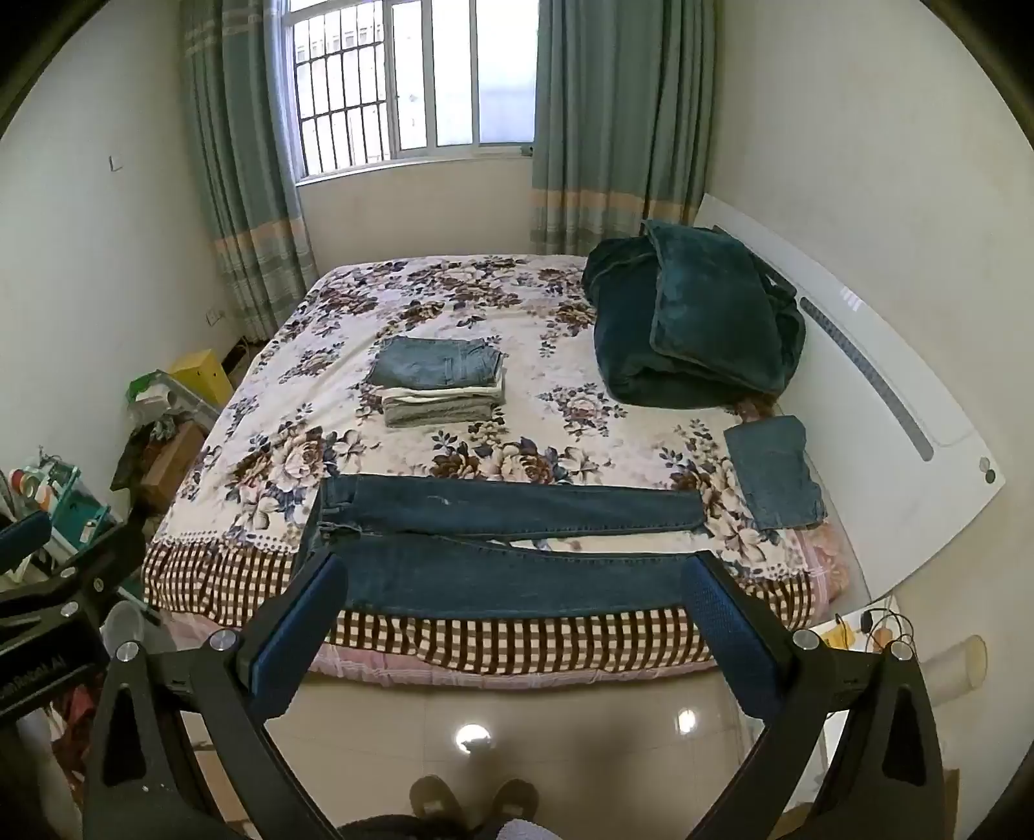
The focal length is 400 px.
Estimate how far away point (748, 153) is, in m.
1.308
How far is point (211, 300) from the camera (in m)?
1.884
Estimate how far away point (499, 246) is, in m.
2.209
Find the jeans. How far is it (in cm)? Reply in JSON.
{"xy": [411, 541], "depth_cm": 81.4}
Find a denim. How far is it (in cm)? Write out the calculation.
Pixel: (407, 362)
Opposite edges: (375, 361), (498, 366)
Span in pixels = √((498 - 375)² + (366 - 361)²) = 123 px
Physical span ≈ 35.6 cm
Distance from the camera = focal length · physical span / span in pixels = 400 · 35.6 / 123 = 115.8 cm
